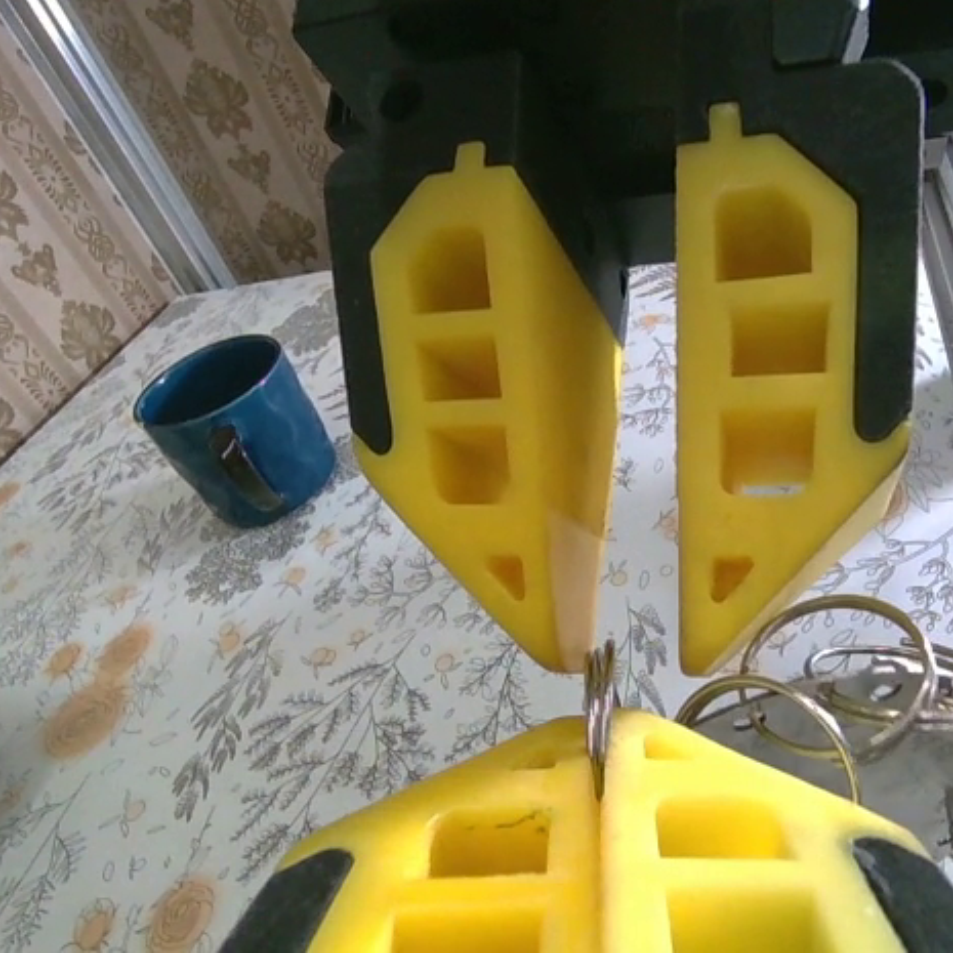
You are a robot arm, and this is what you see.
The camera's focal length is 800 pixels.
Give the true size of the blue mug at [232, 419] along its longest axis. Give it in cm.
11.7 cm
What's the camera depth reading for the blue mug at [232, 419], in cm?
42.7 cm
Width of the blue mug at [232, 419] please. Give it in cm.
8.1 cm
